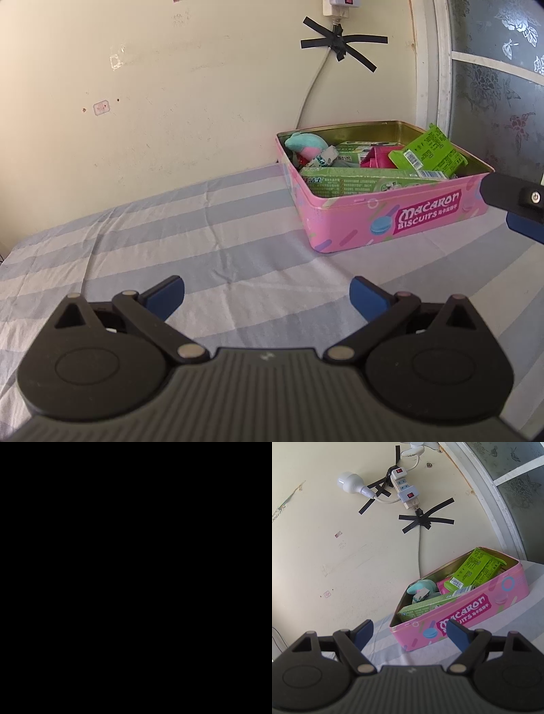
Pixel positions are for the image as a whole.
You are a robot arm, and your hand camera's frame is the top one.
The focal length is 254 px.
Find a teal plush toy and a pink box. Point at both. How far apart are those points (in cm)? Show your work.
Teal plush toy: at (304, 144), depth ≈ 41.4 cm
Pink box: at (377, 157), depth ≈ 32.2 cm
Gap across the image ≈ 9.8 cm
Depth gap = 41.4 - 32.2 = 9.2 cm
Distance = √(gap across the image² + depth gap²) = √(9.8² + 9.2²) = 13.4 cm
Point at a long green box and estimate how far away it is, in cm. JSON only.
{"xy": [366, 183], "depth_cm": 28.6}
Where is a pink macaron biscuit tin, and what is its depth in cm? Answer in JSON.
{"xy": [425, 221], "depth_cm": 26.5}
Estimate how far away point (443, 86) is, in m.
0.46
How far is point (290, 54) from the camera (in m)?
0.42
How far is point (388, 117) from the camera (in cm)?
54.1
